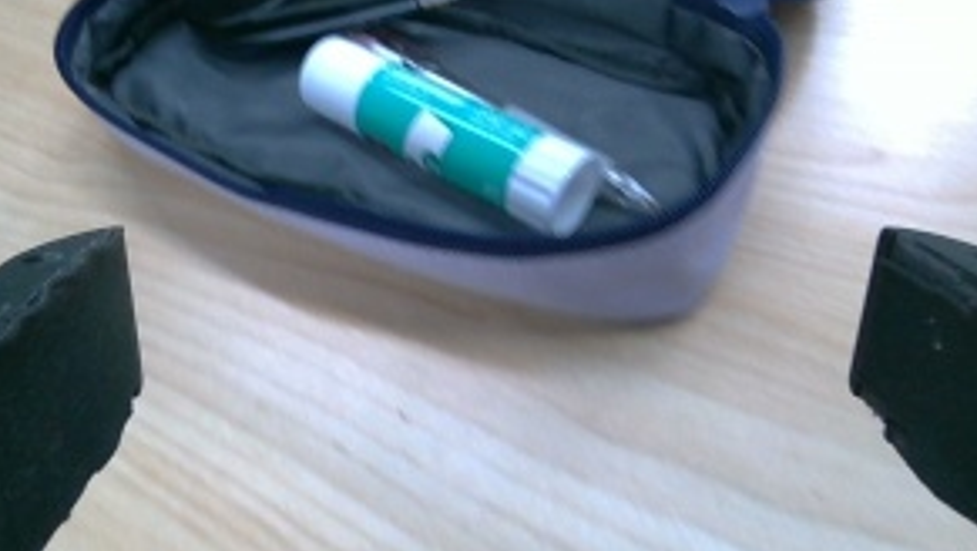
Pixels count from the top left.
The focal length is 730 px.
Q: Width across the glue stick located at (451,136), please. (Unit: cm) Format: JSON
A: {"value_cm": 2.4}
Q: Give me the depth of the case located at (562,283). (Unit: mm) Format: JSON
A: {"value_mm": 177}
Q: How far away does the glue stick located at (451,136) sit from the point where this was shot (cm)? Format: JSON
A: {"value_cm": 20.4}
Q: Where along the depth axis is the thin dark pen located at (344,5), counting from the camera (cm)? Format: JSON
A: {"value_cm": 26.7}
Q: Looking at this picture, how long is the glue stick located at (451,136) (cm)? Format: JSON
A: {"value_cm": 9.9}
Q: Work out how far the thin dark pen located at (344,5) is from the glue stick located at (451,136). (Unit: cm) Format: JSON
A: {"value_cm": 9.1}
